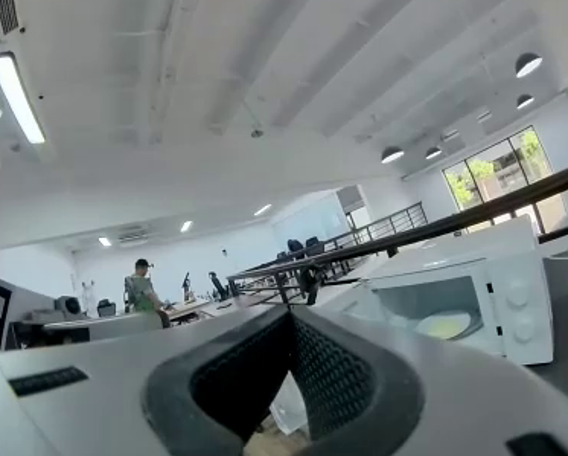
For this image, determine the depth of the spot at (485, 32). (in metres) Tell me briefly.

Maybe 2.58m.

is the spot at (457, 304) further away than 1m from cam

nope

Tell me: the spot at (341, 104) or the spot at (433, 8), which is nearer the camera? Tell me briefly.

The spot at (433, 8), it seems.

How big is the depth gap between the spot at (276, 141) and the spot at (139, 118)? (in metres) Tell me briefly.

The spot at (276, 141) sits 1.84m further back.

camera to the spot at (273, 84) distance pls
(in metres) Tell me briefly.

Roughly 3.53m.

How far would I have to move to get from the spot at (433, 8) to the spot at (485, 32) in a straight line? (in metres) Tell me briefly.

Around 1.58m.

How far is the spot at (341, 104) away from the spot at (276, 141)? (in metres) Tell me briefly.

The distance is about 1.74m.

